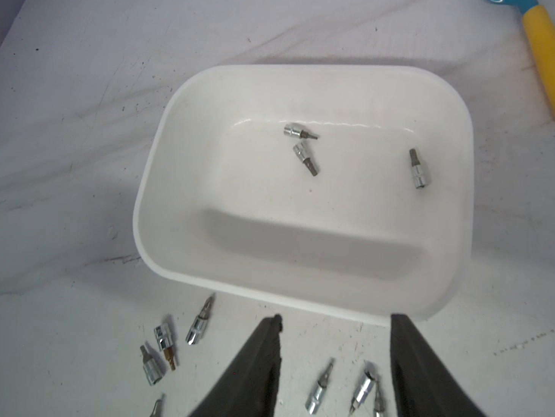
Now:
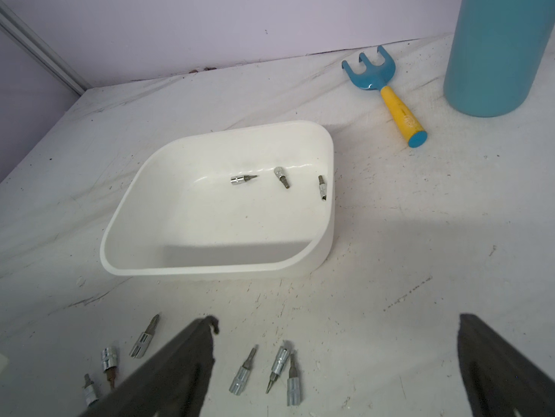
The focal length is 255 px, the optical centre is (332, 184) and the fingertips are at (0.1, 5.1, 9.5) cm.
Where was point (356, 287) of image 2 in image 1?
[459, 318]
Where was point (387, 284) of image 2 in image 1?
[502, 322]
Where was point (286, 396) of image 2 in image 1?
out of view
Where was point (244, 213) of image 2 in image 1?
[306, 184]
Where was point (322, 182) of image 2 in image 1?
[417, 162]
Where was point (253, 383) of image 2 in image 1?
[330, 399]
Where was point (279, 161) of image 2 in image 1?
[359, 116]
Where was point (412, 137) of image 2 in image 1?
out of view
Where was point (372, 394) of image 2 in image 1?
out of view
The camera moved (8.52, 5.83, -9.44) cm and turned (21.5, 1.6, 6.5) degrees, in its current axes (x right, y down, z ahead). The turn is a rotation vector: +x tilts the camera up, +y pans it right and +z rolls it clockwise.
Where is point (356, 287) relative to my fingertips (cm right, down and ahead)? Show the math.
Match in image 1: (459, 318)
Lens distortion: small
With the camera's turn undone = (459, 318) rotated by (-21.5, -1.6, -6.5) degrees = (516, 452)
Disparity in y = 452 − 287 = 165 px
Pixels from centre = 452 − 184 = 268 px
Depth = (focal length × move down − pixels from centre × move ahead) ÷ disparity = (255 × 5.83 − 268 × (-9.44)) ÷ 165 = (1486.65 − (-2529.92)) ÷ 165 = 4016.57 ÷ 165 = 24.3 cm
Right of the camera ≈ 2.4 cm
Down from the camera ≈ 9.2 cm
Offset = (right, down, depth) − fingertips = (2.4, 9.2, 24.3) − (0.1, 5.1, 9.5) = (2.3, 4.1, 14.8) cm
Is that point where the fingertips would close? no
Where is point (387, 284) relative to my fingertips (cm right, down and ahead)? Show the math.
Match in image 1: (502, 322)
Lens distortion: small
With the camera's turn undone = (502, 322) rotated by (-21.5, -1.6, -6.5) degrees = (571, 450)
Disparity in x = 571 − 387 = 184 px
Pixels from centre = 571 − 332 = 239 px
Depth = (focal length × move right − pixels from centre × move ahead) ÷ disparity = (255 × 8.52 − 239 × (-9.44)) ÷ 184 = (2172.6 − (-2256.16)) ÷ 184 = 4428.76 ÷ 184 = 24.1 cm
Right of the camera ≈ 5.3 cm
Down from the camera ≈ 8.9 cm
Offset = (right, down, depth) − fingertips = (5.3, 8.9, 24.1) − (0.1, 5.1, 9.5) = (5.2, 3.8, 14.6) cm
Is that point where the fingertips would close? no
